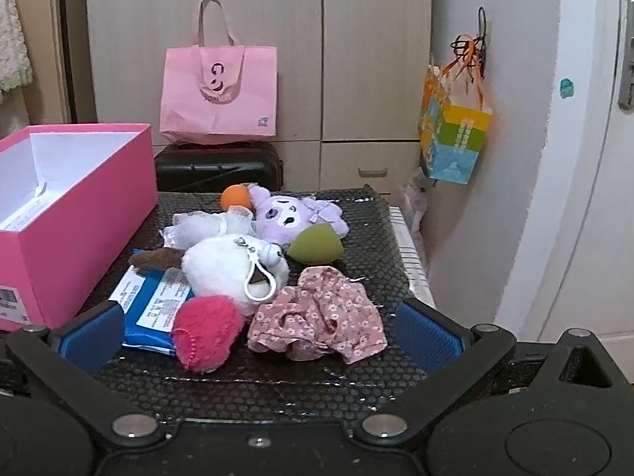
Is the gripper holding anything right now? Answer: No, it's empty.
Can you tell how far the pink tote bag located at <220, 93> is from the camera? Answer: 43.4 inches
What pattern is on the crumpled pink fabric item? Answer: It has a small floral pattern.
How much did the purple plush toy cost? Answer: Can't tell from the photo.
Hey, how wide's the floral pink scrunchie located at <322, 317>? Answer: 3.8 inches
